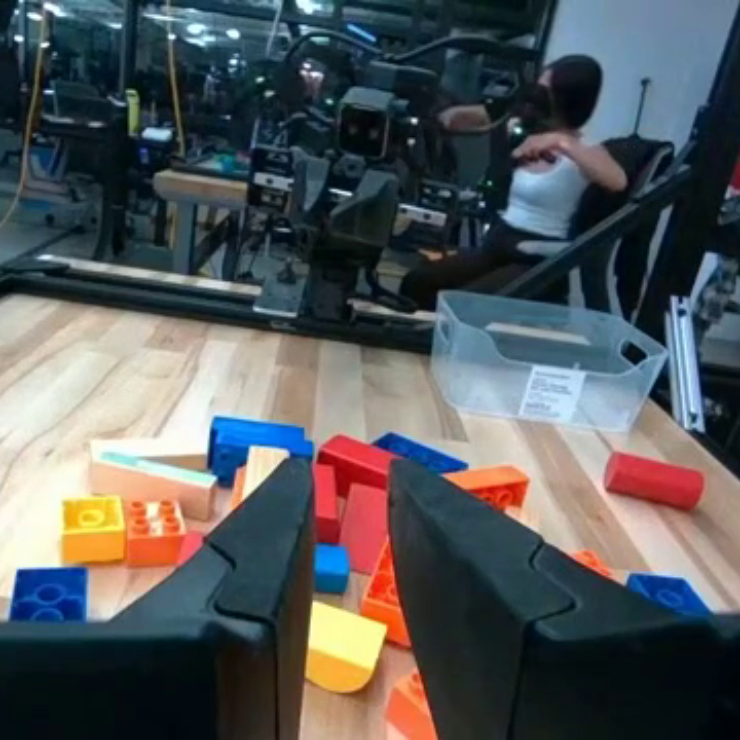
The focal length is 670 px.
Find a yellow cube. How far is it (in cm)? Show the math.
Pixel: (89, 514)
Edge pixels: (62, 531), (124, 531)
Apparent size = 124 - 62 = 62 px
True size ~ 2.8 cm
Depth = focal length * true size / apparent size = 670 * 2.8 / 62 = 30.3 cm
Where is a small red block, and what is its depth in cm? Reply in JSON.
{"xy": [656, 482], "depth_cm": 41.4}
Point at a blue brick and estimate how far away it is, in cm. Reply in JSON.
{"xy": [331, 553], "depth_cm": 31.6}
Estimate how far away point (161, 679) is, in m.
0.035
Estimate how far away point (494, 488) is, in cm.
36.0
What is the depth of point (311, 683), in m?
0.262
